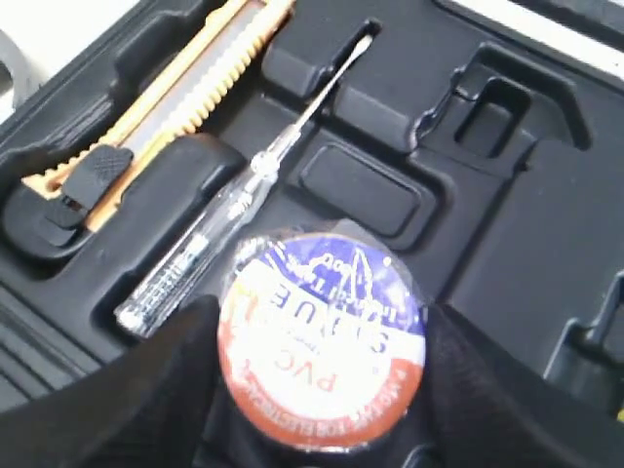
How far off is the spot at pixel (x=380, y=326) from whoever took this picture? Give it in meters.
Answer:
It's about 0.103 m away.
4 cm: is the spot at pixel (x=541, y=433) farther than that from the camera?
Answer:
yep
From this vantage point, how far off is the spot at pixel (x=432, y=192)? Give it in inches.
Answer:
6.5 in, roughly.
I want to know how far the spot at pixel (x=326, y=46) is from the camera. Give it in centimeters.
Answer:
It's roughly 18.3 cm from the lens.
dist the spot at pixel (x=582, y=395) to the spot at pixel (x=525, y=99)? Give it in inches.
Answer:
Around 4.1 in.
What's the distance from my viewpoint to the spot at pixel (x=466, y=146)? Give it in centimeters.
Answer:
Close to 17.6 cm.
